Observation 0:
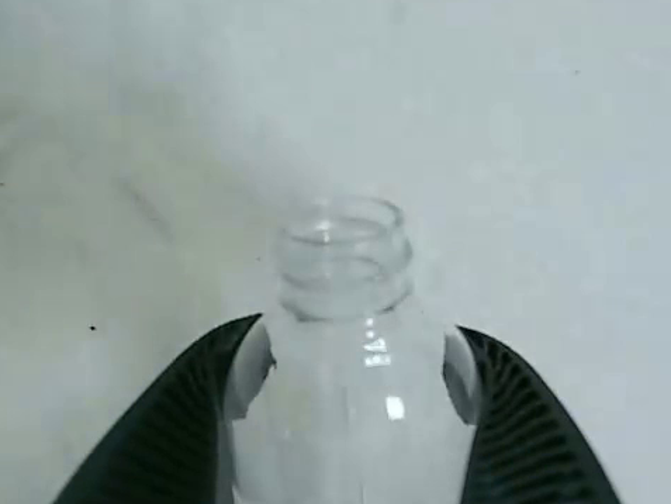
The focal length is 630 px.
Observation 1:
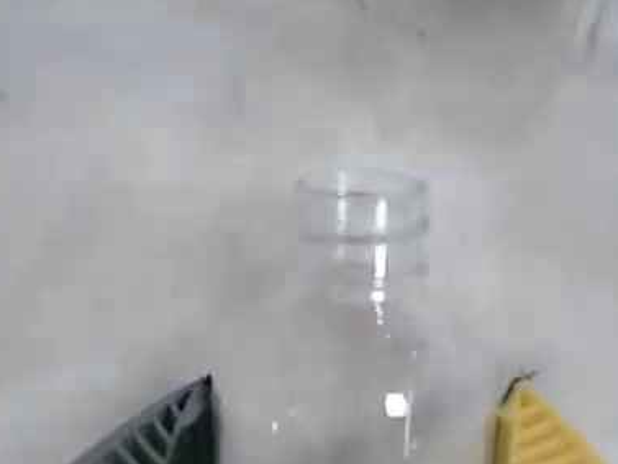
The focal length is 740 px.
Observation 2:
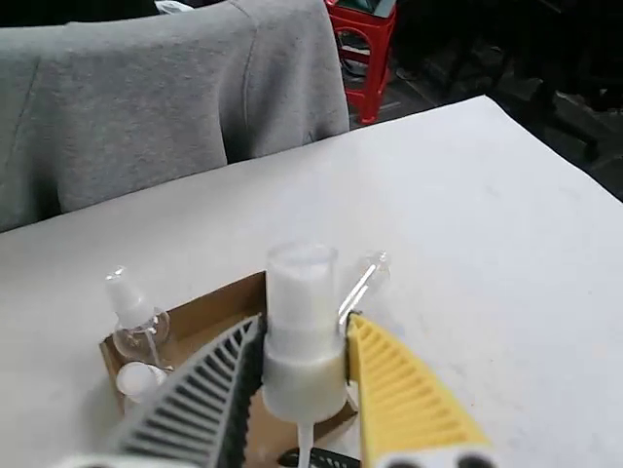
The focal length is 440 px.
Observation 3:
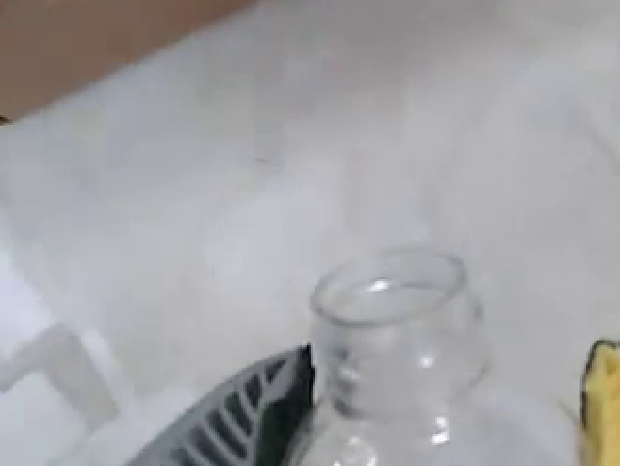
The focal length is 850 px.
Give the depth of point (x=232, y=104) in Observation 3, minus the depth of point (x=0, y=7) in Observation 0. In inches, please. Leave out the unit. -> 1.8
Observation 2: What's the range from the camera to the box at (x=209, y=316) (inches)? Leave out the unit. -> 17.0
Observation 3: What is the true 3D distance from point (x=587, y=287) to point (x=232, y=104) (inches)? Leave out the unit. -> 3.3
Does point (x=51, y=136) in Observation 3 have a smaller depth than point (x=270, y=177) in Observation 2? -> yes
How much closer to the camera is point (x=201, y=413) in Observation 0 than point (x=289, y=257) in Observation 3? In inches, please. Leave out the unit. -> 2.9
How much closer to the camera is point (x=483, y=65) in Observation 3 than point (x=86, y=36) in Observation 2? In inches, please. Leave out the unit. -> 8.9
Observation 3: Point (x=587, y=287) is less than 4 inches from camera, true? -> no
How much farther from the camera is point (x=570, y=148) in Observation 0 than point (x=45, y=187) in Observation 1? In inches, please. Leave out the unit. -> 1.3
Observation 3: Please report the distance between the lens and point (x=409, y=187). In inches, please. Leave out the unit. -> 7.0
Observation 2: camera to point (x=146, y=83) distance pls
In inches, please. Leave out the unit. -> 17.9
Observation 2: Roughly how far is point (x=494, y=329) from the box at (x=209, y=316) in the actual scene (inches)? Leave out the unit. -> 11.4
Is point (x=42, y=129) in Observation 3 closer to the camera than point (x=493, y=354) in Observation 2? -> yes
